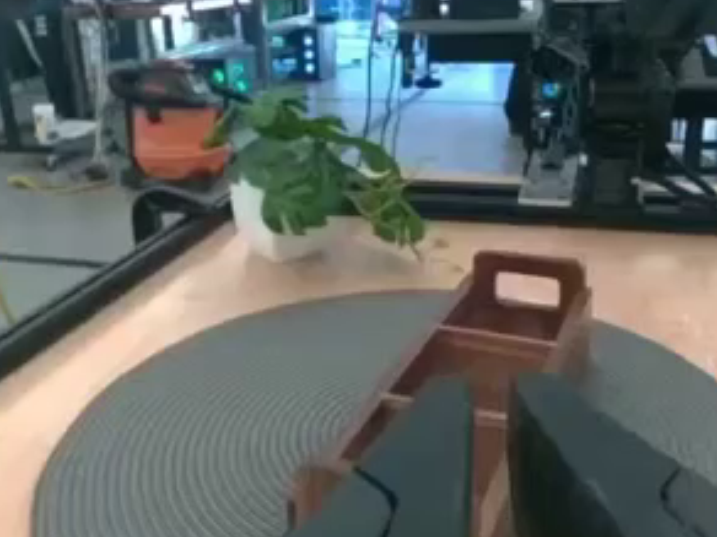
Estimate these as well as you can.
nearer item, pixel column 384, row 447 vs pixel column 28, row 278 = Pixel column 384, row 447
dist pixel column 637, row 94 to pixel column 87, row 67 = 355 centimetres
viewer distance to pixel column 325, row 327 = 55 centimetres
pixel column 109, row 158 depth estimate = 389 centimetres
pixel column 87, row 67 camera range = 380 centimetres
viewer distance to pixel column 637, row 94 = 69 centimetres
pixel column 109, row 158 ↔ pixel column 325, row 327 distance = 359 centimetres
3D distance between pixel column 45, row 199 and pixel column 28, row 278 = 84 centimetres
